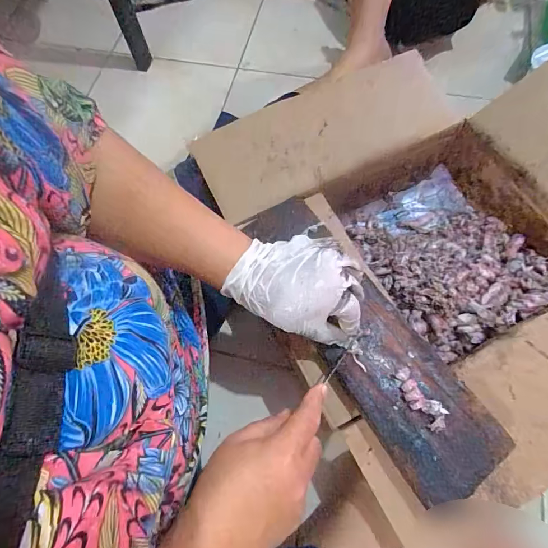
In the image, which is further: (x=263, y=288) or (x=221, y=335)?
(x=221, y=335)

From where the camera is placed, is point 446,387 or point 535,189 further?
point 535,189

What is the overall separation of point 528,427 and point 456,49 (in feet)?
2.43

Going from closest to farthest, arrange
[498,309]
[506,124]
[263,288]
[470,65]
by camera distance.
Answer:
[263,288]
[498,309]
[506,124]
[470,65]

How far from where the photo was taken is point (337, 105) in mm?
511

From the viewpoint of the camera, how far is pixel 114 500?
0.708ft

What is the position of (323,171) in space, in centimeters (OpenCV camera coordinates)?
(6.5, -13.3, 48.4)

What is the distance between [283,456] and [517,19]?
967mm

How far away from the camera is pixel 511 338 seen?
403 mm

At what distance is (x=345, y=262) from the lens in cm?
35.2

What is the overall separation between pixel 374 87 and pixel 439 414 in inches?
16.30

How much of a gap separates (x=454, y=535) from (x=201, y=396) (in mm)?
440

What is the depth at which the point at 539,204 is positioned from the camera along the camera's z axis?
1.564ft

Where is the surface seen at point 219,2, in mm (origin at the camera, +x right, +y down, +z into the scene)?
(-128, -638, 875)

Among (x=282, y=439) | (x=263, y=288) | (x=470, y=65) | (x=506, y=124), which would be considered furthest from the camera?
(x=470, y=65)

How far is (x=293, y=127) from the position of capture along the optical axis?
19.98 inches

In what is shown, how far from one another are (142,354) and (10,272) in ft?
0.30

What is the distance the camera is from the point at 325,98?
51.1 centimetres

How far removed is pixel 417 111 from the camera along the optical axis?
0.48 m

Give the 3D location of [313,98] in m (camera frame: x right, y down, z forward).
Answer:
(0.054, -0.242, 0.513)

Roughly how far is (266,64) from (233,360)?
0.62 meters

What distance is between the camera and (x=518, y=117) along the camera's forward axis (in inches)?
18.74

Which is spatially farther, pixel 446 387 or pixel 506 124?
pixel 506 124
